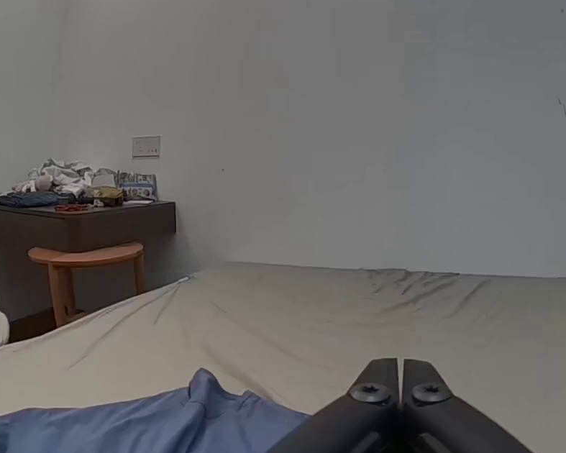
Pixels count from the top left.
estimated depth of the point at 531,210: 129 centimeters
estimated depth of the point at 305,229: 164 centimeters
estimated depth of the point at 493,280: 130 centimeters
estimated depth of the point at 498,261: 136 centimeters
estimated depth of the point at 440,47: 135 centimeters
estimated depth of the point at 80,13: 205 centimeters
